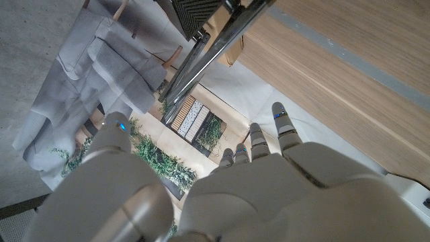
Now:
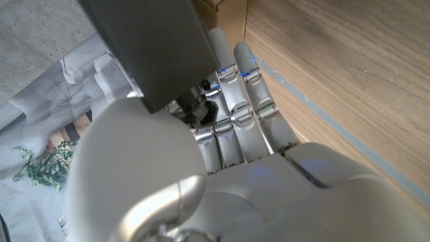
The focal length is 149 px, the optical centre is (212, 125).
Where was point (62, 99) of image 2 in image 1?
[73, 98]
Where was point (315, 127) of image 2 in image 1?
[342, 75]
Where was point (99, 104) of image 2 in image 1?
[106, 95]
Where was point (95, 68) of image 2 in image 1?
[91, 58]
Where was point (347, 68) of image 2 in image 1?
out of view
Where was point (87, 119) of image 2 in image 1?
[100, 112]
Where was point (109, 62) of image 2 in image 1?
[102, 47]
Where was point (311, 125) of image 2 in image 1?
[336, 74]
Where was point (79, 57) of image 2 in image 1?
[72, 49]
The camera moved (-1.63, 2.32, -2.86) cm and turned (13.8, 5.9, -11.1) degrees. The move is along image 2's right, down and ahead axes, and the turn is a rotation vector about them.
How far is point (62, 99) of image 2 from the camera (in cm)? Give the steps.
Same point in image 1: (73, 98)
Lens distortion: small
With the camera's turn undone = (73, 98) rotated by (-13.8, -5.9, 11.1) degrees = (53, 104)
Parallax in x = 53 - 62 = -9 px, too small to triangulate
Depth ~ 70.4 cm
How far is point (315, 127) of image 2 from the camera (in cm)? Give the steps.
Same point in image 1: (342, 75)
Lens distortion: small, but non-square pixels can throw off triangulation
Depth ~ 28.9 cm
